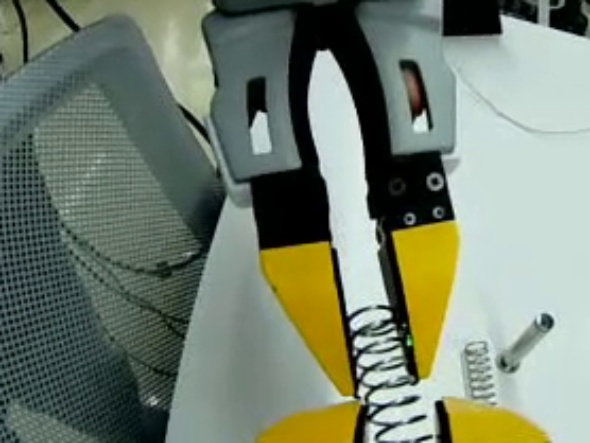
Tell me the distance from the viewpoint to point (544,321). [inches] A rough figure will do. Around 9 in
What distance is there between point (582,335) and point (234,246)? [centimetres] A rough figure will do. Around 27 cm
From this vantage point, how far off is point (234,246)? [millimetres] Around 328 mm
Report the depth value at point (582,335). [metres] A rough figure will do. Around 0.27 m
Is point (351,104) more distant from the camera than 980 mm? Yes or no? No
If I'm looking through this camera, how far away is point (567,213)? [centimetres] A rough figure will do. Around 36 cm
